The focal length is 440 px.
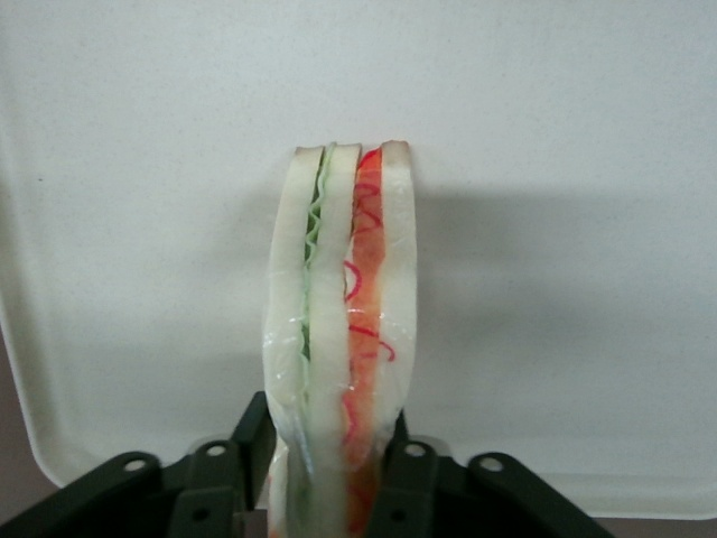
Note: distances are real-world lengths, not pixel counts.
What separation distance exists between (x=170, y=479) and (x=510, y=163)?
0.17 meters

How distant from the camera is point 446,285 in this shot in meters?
0.20

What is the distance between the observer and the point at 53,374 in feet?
0.69

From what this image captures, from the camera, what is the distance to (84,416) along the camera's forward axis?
8.67 inches

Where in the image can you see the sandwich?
(342,313)

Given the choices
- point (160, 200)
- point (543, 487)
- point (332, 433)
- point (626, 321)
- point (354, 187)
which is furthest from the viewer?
point (626, 321)

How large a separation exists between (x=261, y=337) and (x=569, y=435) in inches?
6.60

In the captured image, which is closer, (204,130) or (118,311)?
(204,130)

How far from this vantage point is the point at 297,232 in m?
0.15

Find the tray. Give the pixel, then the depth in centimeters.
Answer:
(560,224), 19.1 centimeters

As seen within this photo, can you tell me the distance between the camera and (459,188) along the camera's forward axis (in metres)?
0.18

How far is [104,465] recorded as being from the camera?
4.27 inches

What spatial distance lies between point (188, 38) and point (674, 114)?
196mm

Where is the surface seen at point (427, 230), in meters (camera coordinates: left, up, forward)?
(-0.029, 0.020, 0.191)

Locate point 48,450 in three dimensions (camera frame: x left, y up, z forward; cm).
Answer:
(16.2, -9.1, 22.4)

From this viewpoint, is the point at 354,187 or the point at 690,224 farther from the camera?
the point at 690,224

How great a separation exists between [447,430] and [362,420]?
0.12 meters

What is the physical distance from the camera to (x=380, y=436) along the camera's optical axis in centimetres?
12.5

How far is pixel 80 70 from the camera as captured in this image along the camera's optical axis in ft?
0.55
